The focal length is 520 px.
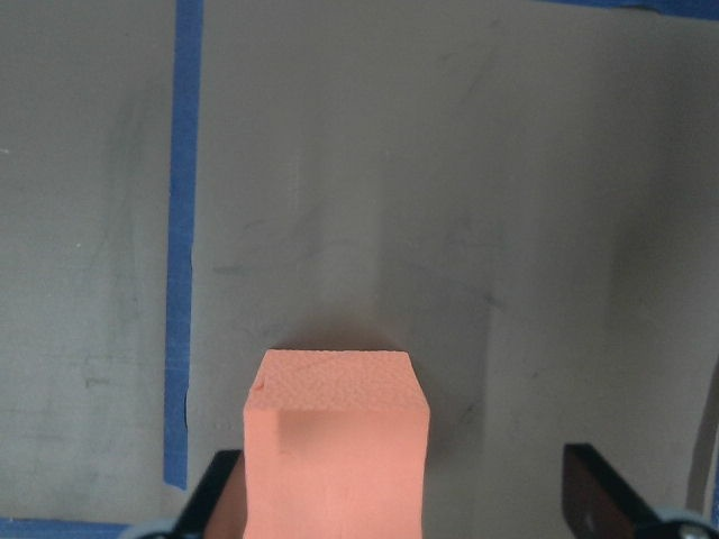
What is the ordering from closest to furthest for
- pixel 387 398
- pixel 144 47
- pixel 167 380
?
pixel 387 398 < pixel 144 47 < pixel 167 380

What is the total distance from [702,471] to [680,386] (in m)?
0.044

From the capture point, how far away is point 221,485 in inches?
4.89

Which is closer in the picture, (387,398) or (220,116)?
(387,398)

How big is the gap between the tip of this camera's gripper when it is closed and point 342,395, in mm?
27

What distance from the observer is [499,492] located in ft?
0.768

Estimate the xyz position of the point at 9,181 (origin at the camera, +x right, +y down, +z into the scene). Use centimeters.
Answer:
(-13.7, -3.5, 20.3)

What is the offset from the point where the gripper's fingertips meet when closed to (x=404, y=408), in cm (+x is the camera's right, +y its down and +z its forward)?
(0.2, -1.5, 0.4)

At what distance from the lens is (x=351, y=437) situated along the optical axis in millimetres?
163

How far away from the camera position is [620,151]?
21.1cm

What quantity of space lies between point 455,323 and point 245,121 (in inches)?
4.66

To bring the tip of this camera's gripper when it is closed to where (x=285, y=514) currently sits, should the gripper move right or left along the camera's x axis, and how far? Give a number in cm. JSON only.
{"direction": "left", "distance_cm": 3.6}

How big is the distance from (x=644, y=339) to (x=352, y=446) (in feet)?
0.465

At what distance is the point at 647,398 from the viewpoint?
230mm

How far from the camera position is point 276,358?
0.207 metres

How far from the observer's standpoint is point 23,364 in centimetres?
21.5

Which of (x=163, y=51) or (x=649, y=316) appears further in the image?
(x=649, y=316)

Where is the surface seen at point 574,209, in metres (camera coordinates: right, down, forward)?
(0.088, -0.026, 0.215)

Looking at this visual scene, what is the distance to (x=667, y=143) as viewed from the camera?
0.212 meters

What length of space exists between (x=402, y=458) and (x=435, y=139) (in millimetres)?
121

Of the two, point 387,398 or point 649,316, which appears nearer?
point 387,398

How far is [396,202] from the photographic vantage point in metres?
0.211

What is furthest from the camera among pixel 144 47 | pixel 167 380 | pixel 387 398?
pixel 167 380

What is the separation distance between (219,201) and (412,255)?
0.265ft

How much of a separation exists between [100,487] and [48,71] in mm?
172

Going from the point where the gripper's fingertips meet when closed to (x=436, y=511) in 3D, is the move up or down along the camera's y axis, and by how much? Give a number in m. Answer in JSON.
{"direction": "down", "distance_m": 0.050}

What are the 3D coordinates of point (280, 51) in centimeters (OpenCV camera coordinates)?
(-3.1, -8.4, 20.0)
